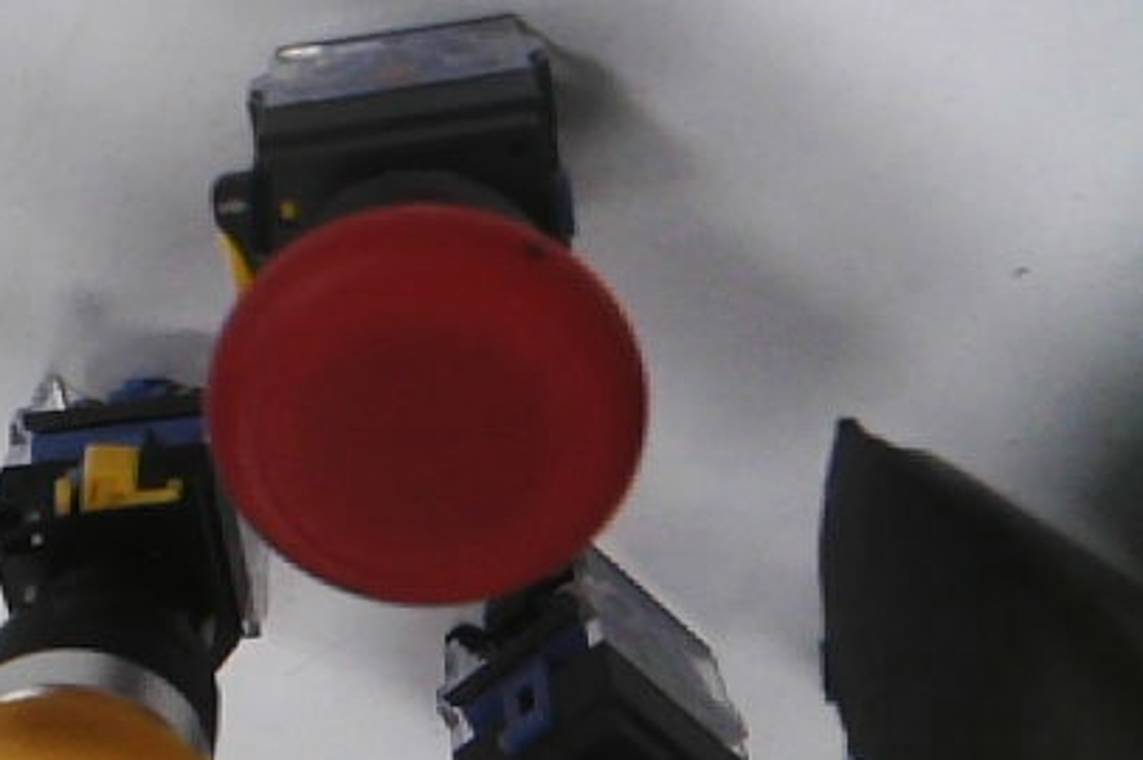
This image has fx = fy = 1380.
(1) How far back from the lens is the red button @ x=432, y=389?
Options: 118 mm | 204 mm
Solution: 118 mm
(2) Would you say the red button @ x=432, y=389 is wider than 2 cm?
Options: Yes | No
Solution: Yes
